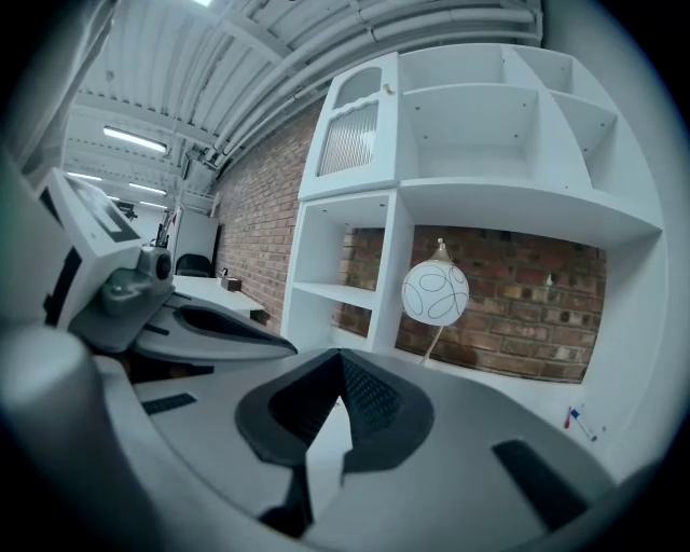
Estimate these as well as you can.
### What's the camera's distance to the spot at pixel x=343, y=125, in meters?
roughly 0.400m

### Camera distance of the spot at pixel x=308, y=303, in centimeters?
roughly 52.6cm

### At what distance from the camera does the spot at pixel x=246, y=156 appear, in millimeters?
roughly 1763mm

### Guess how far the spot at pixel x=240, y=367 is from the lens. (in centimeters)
roughly 7.4cm

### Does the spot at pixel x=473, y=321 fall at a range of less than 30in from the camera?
yep

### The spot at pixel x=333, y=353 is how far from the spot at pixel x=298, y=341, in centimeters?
roughly 45.7cm

